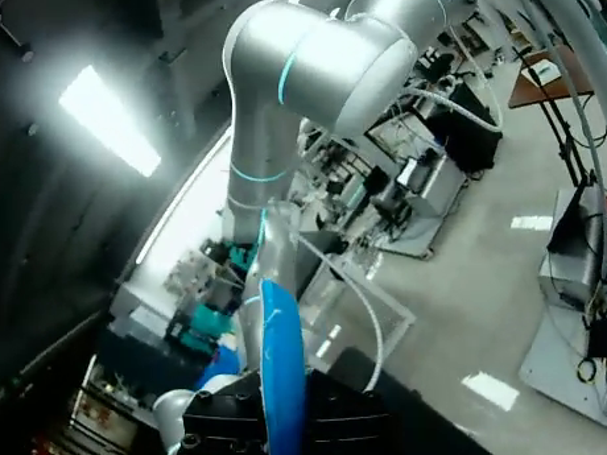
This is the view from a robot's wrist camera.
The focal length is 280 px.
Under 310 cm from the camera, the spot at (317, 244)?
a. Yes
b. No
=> a.
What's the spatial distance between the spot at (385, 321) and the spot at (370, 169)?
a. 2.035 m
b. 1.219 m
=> a.
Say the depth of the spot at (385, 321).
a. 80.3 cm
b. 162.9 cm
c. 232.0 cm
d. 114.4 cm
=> b.
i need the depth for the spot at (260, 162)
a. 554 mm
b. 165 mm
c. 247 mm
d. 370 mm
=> d.
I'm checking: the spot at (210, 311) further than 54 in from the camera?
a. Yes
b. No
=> a.
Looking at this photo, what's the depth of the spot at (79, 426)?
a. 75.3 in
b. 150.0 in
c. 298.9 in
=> a.
